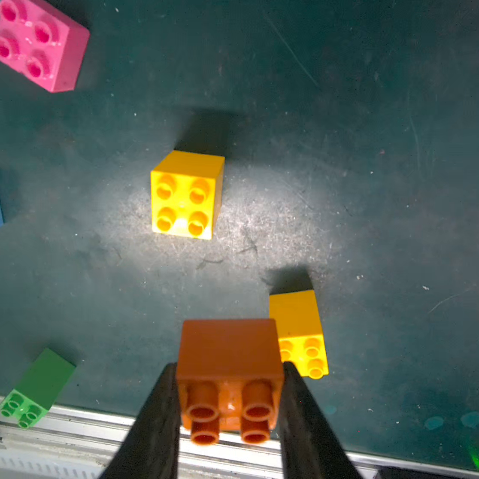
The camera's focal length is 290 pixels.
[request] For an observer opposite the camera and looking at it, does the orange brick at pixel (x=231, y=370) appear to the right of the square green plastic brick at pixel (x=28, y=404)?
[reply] no
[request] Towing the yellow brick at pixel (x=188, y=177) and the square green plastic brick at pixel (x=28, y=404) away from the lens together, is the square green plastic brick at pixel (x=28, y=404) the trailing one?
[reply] no
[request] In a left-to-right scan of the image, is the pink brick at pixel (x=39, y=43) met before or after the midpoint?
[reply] before
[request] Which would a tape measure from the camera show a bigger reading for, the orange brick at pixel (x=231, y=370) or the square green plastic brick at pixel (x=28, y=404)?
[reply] the square green plastic brick
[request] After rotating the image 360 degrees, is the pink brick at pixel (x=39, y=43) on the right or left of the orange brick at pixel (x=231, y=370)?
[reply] left
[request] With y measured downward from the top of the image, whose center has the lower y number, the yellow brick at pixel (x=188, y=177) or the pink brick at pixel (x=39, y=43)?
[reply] the pink brick
